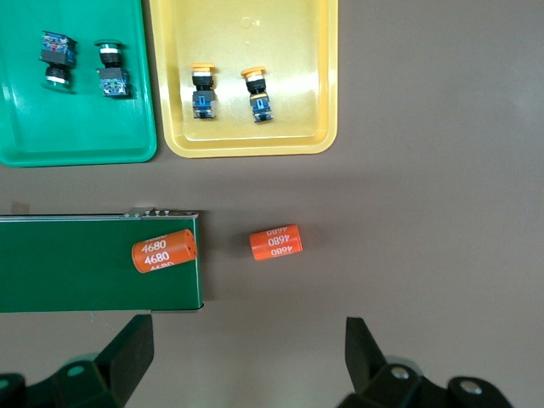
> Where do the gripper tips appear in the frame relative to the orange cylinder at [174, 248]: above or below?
below
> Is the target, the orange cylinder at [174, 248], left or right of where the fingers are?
left
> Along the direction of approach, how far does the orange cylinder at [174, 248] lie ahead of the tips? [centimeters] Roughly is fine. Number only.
31
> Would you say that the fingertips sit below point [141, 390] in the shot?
no
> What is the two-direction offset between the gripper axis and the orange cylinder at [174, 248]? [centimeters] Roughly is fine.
left by 13 and down by 4
